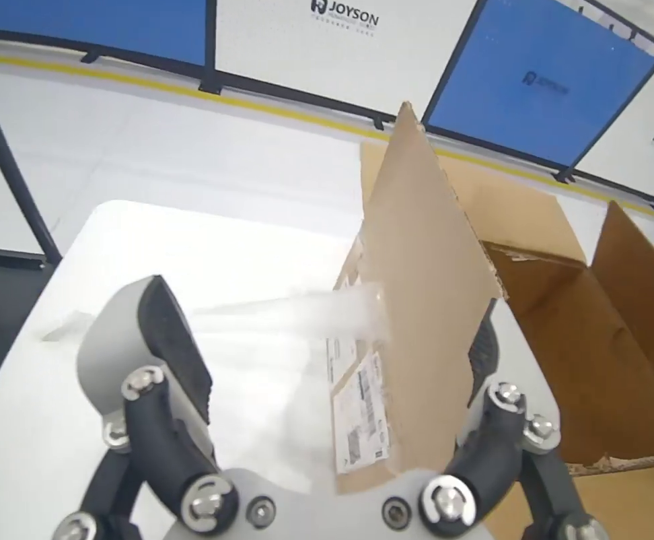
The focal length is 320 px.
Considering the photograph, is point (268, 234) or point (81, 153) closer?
point (268, 234)

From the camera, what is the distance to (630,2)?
2.09 meters

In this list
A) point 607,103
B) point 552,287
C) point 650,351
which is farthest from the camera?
point 607,103

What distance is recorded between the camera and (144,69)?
2.06 metres

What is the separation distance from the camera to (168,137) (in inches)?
66.95

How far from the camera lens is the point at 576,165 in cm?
280.7

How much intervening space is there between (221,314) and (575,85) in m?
3.06

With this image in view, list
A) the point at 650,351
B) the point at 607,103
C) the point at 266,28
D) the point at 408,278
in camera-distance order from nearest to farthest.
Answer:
1. the point at 408,278
2. the point at 650,351
3. the point at 266,28
4. the point at 607,103

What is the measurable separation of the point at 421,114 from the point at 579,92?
3.952ft

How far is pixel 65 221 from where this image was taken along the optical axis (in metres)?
1.20

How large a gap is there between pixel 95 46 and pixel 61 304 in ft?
7.75

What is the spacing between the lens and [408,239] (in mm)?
218

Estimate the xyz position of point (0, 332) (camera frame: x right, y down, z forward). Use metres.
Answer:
(-0.577, 0.109, 0.533)

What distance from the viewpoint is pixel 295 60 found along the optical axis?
6.874ft

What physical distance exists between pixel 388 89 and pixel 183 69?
4.461ft

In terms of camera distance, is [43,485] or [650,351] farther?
[650,351]

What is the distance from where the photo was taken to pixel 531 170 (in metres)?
2.76

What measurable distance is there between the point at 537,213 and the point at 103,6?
2.49m

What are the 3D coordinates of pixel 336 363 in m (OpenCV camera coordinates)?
(0.011, 0.104, 0.354)

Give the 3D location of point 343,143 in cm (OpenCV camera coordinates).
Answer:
(11.0, -84.5, 217.8)

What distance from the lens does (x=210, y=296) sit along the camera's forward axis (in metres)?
0.41

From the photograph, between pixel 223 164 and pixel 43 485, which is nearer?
pixel 43 485

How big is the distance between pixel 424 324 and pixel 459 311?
0.109ft
